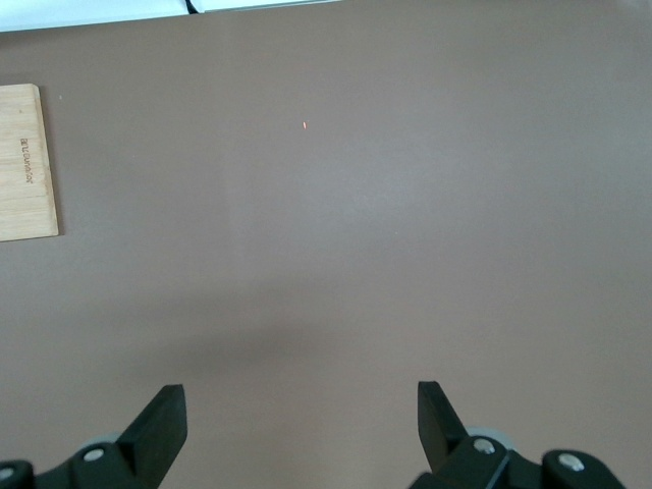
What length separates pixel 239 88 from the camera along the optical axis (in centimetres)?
63.5

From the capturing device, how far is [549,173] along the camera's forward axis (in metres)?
0.65

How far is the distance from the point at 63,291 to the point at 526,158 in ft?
2.60

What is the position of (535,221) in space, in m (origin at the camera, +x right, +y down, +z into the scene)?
(0.345, -0.041, 0.655)

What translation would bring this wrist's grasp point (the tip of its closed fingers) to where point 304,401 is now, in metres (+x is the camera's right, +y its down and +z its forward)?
(-0.030, 0.199, 0.489)

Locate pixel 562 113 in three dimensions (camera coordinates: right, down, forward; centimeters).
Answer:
(39.0, -22.1, 65.0)

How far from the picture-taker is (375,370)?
25.76 inches

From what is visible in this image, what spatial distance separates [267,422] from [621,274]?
2.121 ft

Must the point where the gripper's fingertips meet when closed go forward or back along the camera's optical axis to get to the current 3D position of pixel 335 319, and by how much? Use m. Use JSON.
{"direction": "forward", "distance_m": 0.487}

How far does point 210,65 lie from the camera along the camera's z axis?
633 millimetres

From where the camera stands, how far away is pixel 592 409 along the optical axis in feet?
2.19

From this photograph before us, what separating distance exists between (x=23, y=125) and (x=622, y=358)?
1.06 metres

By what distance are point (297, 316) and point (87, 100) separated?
0.49 m

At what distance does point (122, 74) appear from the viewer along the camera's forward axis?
630mm

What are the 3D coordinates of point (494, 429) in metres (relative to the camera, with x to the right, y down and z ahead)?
(0.281, 0.310, 0.661)

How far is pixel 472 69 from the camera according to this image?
0.64 metres

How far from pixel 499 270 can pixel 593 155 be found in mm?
249

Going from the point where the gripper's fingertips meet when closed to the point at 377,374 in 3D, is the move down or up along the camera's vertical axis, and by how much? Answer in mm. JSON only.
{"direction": "down", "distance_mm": 154}

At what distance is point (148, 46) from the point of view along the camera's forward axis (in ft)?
2.06

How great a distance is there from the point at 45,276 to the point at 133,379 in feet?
0.72

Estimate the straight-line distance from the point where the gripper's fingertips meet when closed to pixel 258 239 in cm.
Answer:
49.6

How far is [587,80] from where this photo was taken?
25.55 inches
